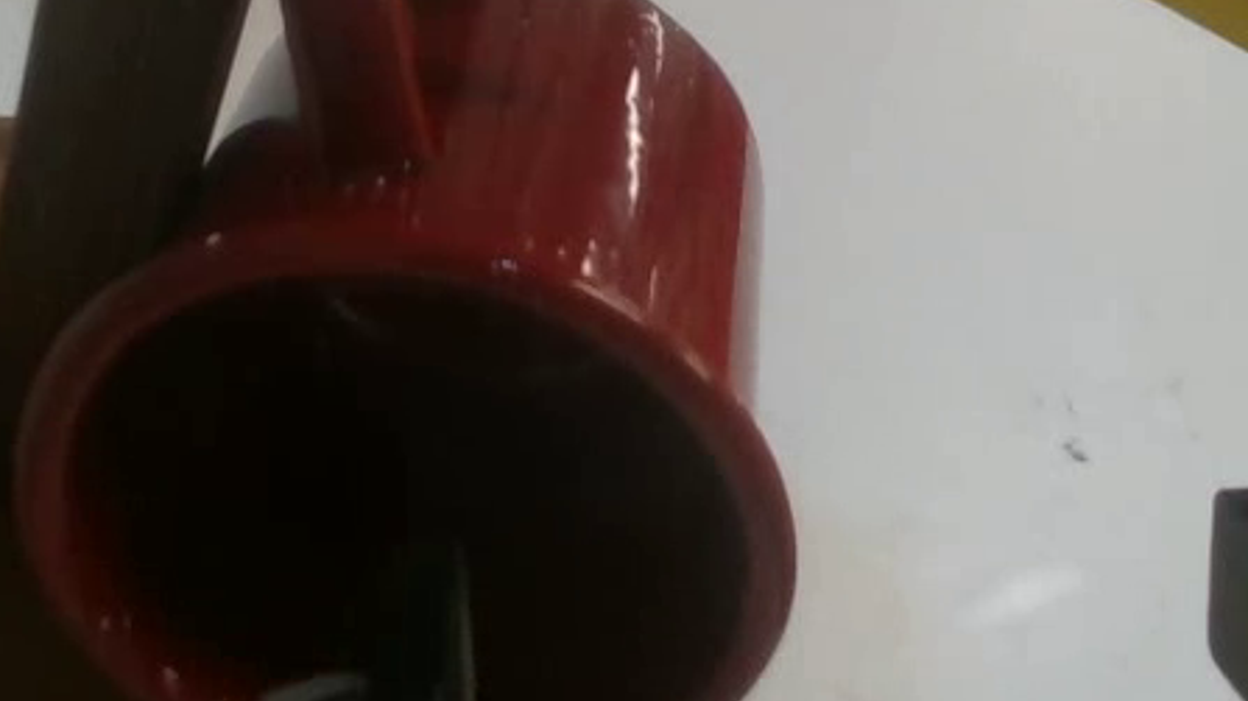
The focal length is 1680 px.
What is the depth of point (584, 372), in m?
0.278
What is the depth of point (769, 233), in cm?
42.4
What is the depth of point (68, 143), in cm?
22.3
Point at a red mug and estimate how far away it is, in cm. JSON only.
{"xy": [484, 395], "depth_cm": 28.5}
